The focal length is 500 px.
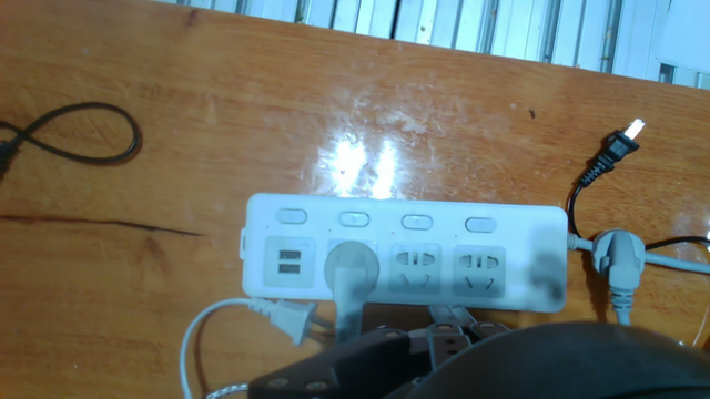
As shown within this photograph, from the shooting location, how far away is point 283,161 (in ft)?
1.213

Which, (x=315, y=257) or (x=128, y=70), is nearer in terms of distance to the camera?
(x=315, y=257)

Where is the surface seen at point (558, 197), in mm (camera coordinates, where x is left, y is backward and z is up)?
(-143, -366, 3)

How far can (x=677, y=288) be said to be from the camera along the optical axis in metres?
0.361

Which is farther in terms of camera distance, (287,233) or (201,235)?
(201,235)

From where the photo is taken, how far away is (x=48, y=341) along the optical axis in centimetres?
36.4

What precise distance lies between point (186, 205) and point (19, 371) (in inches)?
6.70

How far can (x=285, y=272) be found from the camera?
335 mm

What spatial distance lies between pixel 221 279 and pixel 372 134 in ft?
0.502

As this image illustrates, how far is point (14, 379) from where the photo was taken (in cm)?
36.3

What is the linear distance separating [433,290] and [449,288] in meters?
0.011

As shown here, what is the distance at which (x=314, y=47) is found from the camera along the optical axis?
37.4 centimetres

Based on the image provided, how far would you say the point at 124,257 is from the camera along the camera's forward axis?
36.7 centimetres

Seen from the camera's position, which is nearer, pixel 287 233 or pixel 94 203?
pixel 287 233

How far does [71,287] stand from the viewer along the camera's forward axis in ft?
1.202

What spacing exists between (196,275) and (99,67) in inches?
6.77

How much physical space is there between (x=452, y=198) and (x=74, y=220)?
277 mm

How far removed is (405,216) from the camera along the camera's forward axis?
334 mm

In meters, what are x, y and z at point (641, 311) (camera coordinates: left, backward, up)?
(-0.200, -0.361, -0.079)

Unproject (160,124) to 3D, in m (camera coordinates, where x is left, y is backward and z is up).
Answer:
(0.149, -0.373, 0.057)

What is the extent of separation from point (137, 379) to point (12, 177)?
6.88 inches
